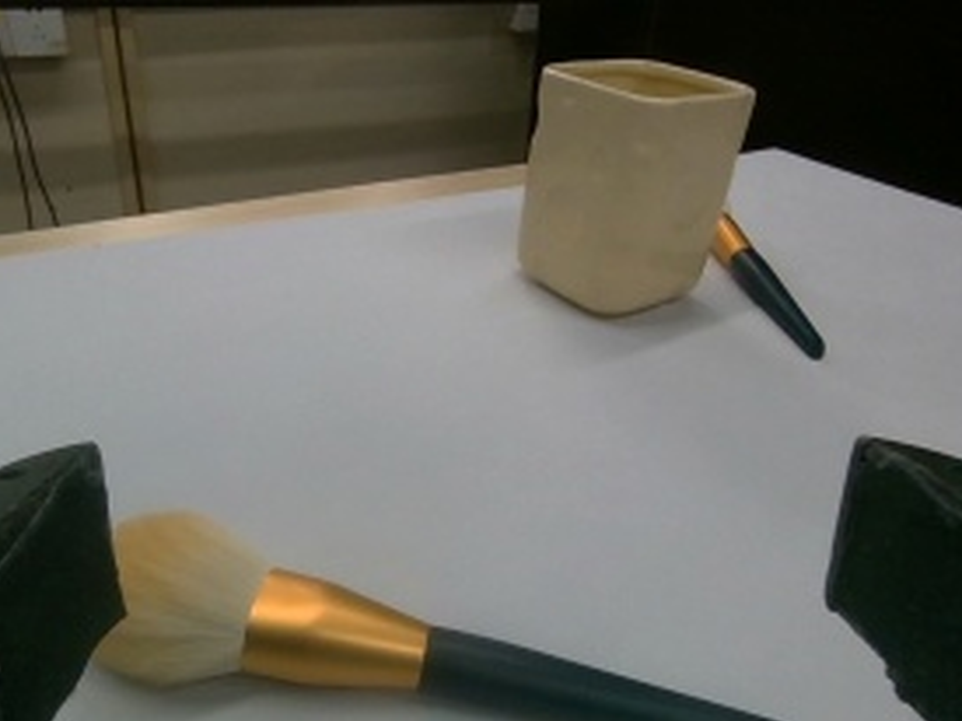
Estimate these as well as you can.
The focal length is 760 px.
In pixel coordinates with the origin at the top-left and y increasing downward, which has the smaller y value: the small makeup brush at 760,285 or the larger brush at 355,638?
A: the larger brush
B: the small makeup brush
B: the small makeup brush

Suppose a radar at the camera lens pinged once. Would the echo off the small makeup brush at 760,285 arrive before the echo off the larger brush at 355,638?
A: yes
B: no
B: no

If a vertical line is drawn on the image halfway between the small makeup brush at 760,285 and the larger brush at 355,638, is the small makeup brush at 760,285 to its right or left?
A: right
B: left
A: right

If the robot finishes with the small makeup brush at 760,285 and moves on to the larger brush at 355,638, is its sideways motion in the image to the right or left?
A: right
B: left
B: left

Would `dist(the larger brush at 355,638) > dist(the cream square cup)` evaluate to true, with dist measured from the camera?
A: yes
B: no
B: no

